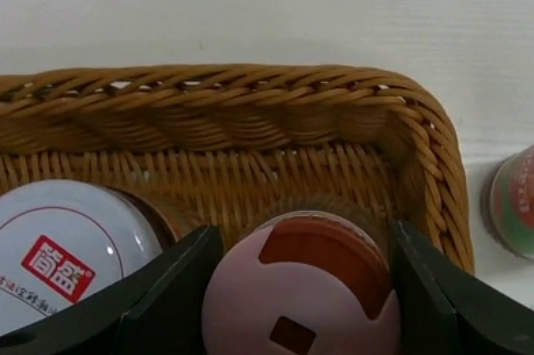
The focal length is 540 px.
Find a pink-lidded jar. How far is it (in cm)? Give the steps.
Location: (294, 332)
Edges: (203, 309), (398, 309)
Size in pixels = 398 − 203 = 195 px
True size ≈ 4.3 cm
Depth = focal length × true size / size in pixels = 540 × 4.3 / 195 = 11.9 cm
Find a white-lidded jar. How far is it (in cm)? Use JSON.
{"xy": [52, 261], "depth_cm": 15.7}
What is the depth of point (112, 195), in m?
0.16
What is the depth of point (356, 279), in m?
0.12
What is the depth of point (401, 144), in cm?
22.6
